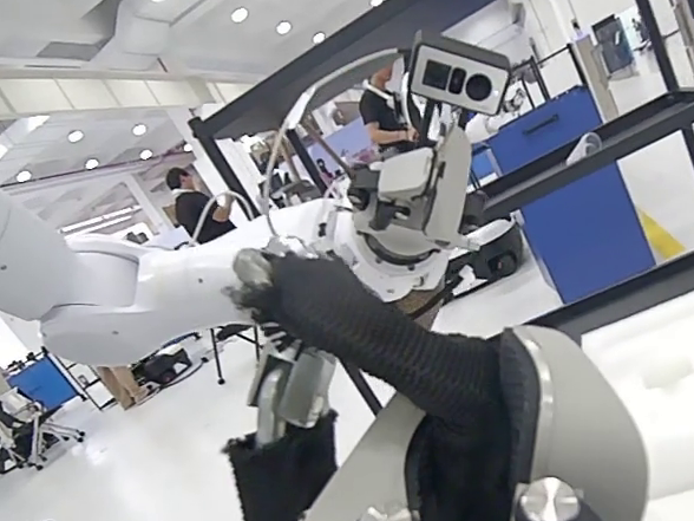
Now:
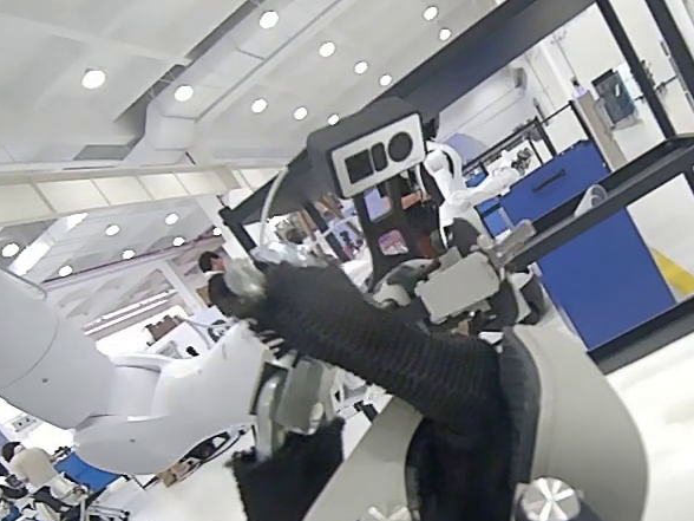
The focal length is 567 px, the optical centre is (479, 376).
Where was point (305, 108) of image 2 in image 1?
[288, 22]
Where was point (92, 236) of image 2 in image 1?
[54, 141]
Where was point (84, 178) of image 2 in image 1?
[47, 78]
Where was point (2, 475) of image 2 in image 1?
out of view
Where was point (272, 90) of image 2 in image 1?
out of view
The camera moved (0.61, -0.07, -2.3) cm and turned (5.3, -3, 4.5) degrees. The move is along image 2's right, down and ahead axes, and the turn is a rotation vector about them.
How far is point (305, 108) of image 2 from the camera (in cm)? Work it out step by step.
Match in image 1: (288, 22)
Lens distortion: too large to triangulate
Depth ≈ 613.8 cm
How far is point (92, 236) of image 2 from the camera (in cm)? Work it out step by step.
Match in image 1: (54, 141)
Lens distortion: too large to triangulate
Depth ≈ 588.3 cm
